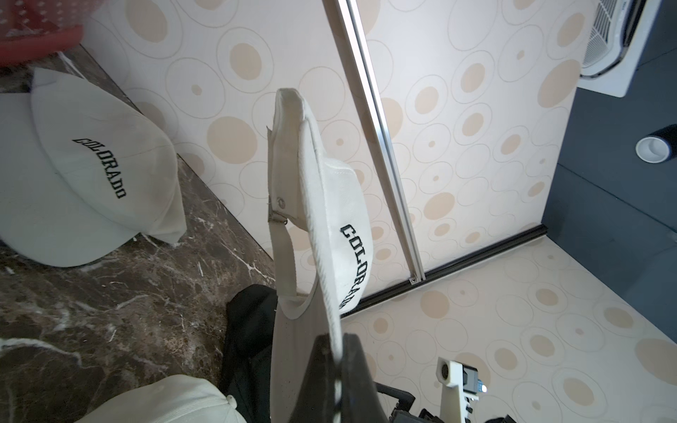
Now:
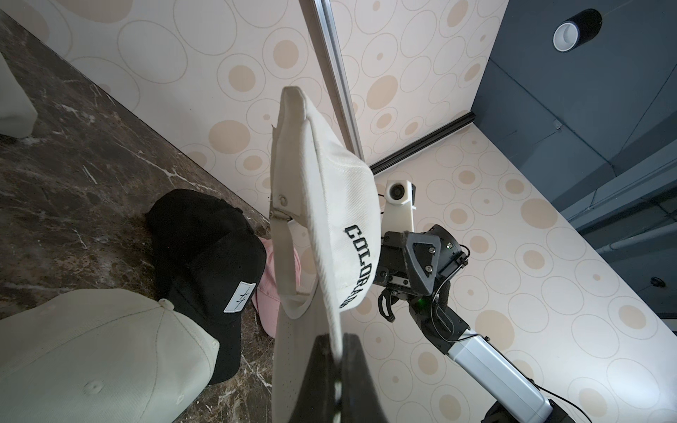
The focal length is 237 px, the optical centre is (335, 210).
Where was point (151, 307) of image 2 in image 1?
[221, 403]
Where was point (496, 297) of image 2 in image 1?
out of view
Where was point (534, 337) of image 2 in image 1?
out of view
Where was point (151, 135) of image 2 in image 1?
[244, 235]
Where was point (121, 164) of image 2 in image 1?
[221, 260]
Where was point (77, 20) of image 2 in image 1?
[221, 163]
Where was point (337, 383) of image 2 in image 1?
on the gripper
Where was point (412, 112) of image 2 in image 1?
[471, 223]
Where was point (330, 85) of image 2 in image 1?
[390, 200]
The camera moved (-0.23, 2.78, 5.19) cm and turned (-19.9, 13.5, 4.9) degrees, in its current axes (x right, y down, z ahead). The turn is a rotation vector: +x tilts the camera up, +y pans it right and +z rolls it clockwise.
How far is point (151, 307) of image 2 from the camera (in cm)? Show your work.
In image 1: (221, 403)
Lens distortion: small, but non-square pixels can throw off triangulation
Depth by eye: about 20.6 cm
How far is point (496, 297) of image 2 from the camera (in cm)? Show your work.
In image 1: out of view, so can't triangulate
Depth by eye: about 74.5 cm
